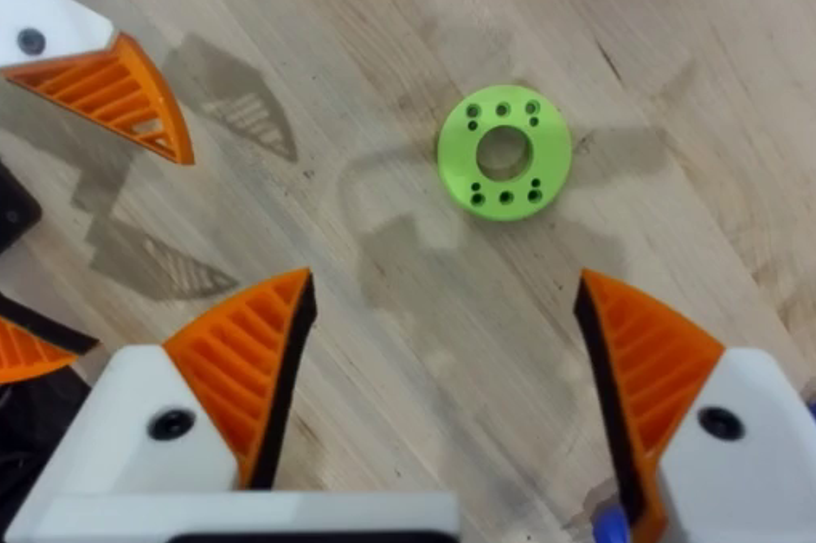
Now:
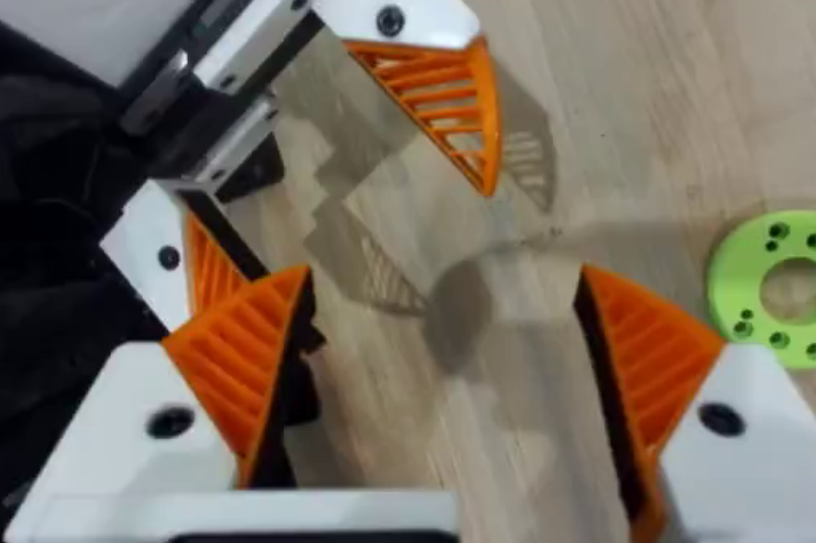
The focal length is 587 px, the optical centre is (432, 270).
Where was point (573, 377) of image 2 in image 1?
[372, 289]
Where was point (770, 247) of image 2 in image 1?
[472, 126]
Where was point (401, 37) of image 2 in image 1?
[48, 53]
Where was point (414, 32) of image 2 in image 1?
[57, 45]
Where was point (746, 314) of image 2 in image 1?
[475, 187]
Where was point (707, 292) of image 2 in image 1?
[441, 178]
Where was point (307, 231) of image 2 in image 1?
[89, 255]
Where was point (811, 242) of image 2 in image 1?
[500, 112]
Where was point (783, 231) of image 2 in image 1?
[477, 110]
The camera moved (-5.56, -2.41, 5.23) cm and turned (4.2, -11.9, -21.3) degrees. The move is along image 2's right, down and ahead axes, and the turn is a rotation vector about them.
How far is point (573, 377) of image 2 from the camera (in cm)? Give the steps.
Match in image 1: (372, 289)
Lens distortion: small
Without the rotation = (372, 289) rotated by (-4.2, 11.9, 21.3) degrees = (481, 331)
Shift in x = 481 - 573 = -92 px
Pixels from centre = 481 - 432 = 49 px
Depth = (focal length · move right - pixels from centre · move ahead) / shift = (587 · (-5.56) - 49 · 5.23) / (-92) = (-3263.72 - 256.27) / (-92) = -3519.99 / (-92) = 38.3 cm
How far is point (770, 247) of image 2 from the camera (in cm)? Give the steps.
Match in image 1: (472, 126)
Lens distortion: small
Without the rotation = (472, 126) rotated by (-4.2, 11.9, 21.3) degrees = (638, 213)
Shift in x = 638 - 770 = -132 px
Pixels from centre = 638 - 432 = 206 px
Depth = (focal length · move right - pixels from centre · move ahead) / shift = (587 · (-5.56) - 206 · 5.23) / (-132) = (-3263.72 - 1077.38) / (-132) = -4341.1 / (-132) = 32.9 cm
